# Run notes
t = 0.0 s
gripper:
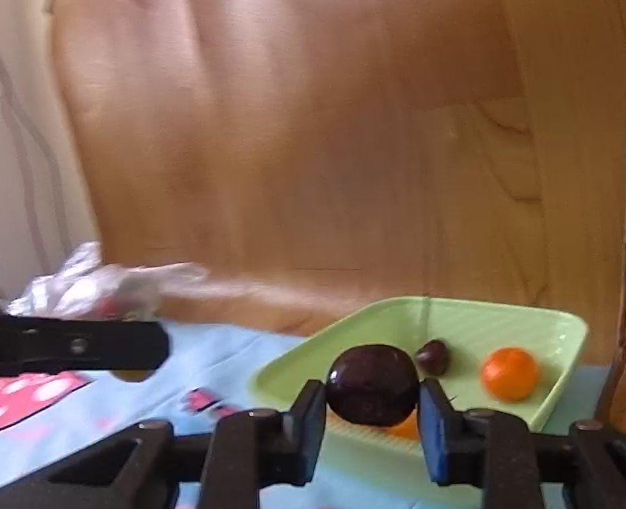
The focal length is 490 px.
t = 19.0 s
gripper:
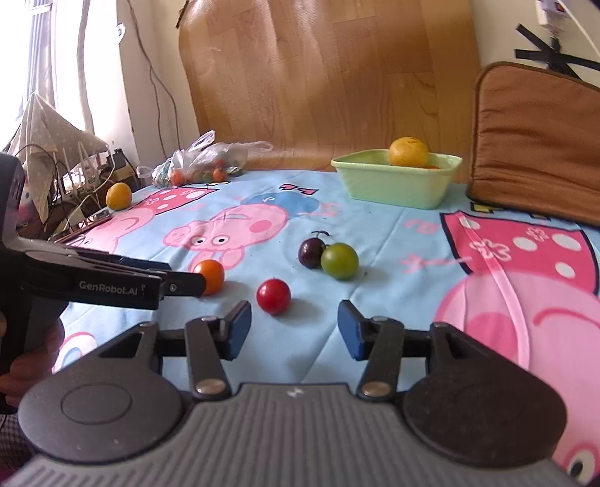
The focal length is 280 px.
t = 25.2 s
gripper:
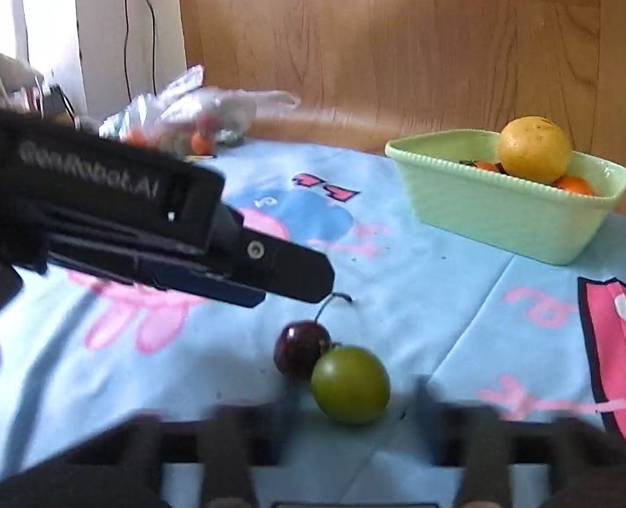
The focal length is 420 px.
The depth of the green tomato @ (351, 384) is 135 millimeters.
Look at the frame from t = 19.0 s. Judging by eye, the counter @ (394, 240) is 267 millimeters from the camera.
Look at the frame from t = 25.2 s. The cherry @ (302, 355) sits 174 millimeters from the camera.
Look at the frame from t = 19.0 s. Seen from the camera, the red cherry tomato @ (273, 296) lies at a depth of 194 millimeters.
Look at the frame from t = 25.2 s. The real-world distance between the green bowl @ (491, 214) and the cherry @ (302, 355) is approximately 164 millimeters.
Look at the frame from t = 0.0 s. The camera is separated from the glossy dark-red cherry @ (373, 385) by 137 millimeters.
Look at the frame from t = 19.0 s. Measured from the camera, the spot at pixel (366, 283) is 214 millimeters away.
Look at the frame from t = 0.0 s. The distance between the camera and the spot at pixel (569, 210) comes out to 349 millimeters.
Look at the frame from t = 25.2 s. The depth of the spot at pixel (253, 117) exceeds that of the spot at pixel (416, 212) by 265 millimeters.
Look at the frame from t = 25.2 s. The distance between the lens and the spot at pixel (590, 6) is 305 millimeters.
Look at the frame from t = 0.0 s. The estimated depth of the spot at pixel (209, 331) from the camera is 548 millimeters.
